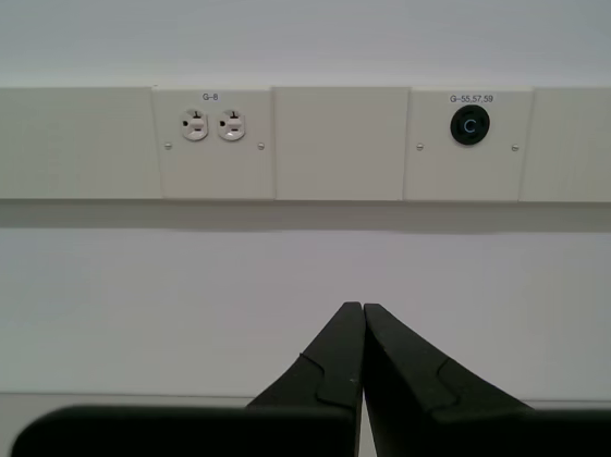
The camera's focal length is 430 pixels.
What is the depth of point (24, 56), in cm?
43.3
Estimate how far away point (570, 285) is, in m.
0.550
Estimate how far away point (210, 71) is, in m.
0.441
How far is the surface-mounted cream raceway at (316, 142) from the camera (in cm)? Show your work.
Actual size ≈ 11.6 cm
Opposite edges: (316, 200), (317, 87)
Size in the image = √((317 - 316)² + (200 - 87)²) = 113 px
Depth = focal length · actual size / size in the image = 430 · 11.6 / 113 = 44.1 cm
